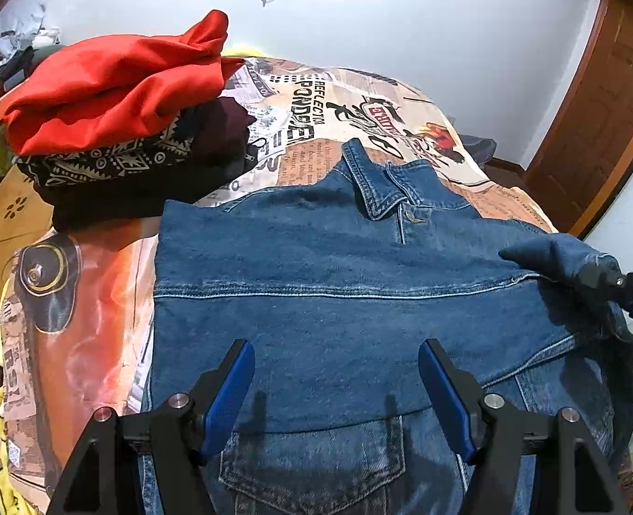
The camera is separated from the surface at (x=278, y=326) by 0.190 metres.
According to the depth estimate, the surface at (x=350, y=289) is 0.220 metres from the camera.
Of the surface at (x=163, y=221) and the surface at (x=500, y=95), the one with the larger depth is the surface at (x=500, y=95).
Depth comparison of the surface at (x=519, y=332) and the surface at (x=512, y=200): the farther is the surface at (x=512, y=200).
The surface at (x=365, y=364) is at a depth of 0.176 metres.
